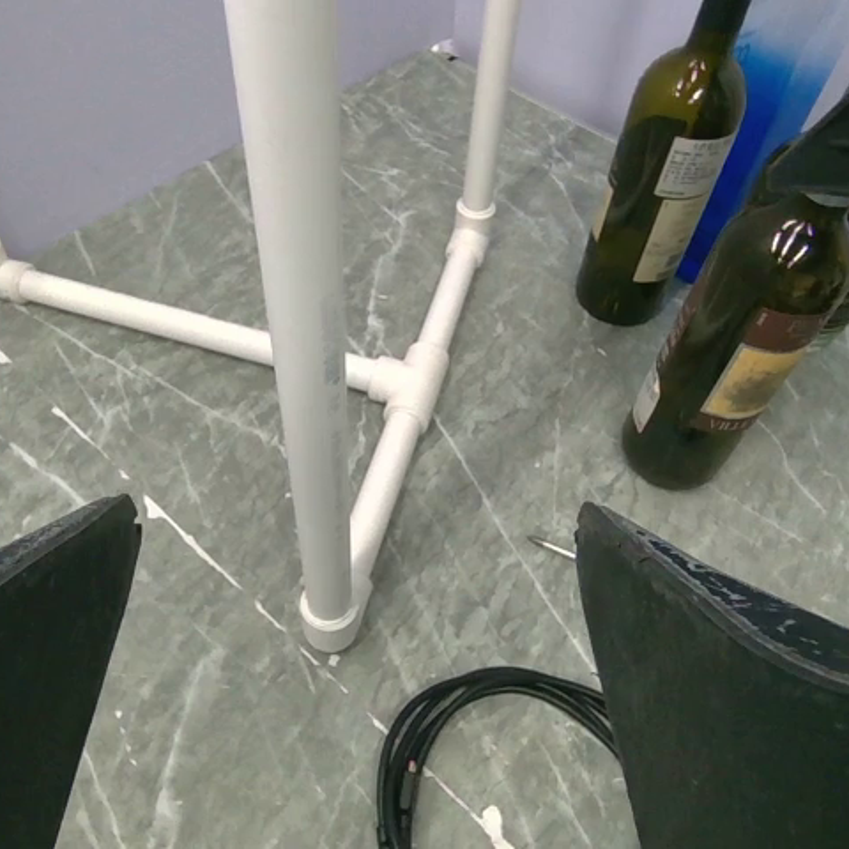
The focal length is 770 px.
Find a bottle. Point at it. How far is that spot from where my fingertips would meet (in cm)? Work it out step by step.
Where the fingertips would meet: pixel (354, 519), depth ≈ 14.9 cm
Bottle: pixel (687, 107), depth ≈ 49.0 cm
Forward = object depth - fingertip depth = 49.0 - 14.9 = 34.1 cm
Right of the fingertips ≈ 20.1 cm
Down from the fingertips ≈ -22.6 cm
Straight-line distance = sqrt(forward^2 + right^2 + down^2) = sqrt(34.1^2 + 20.1^2 + (-22.6)^2) = 45.6 cm
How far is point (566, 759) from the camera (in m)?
0.433
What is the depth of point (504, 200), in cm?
73.3
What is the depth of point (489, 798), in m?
0.420
